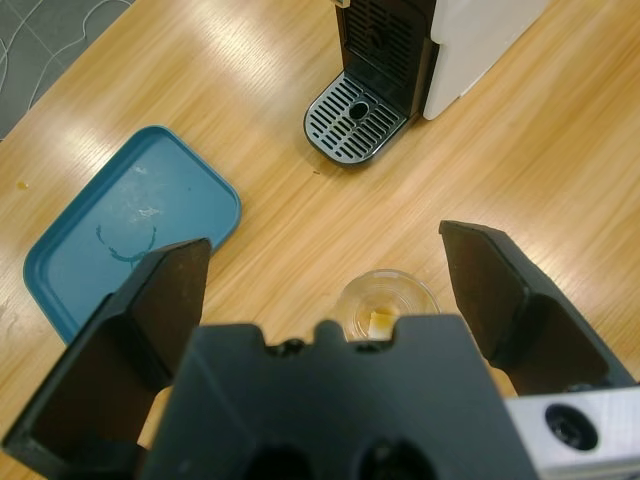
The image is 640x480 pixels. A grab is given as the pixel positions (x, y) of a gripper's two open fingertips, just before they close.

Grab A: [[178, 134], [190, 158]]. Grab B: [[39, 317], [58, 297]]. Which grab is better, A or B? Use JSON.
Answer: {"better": "B", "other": "too_narrow"}

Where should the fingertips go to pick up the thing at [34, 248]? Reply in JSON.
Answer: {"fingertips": [[174, 158], [195, 135]]}

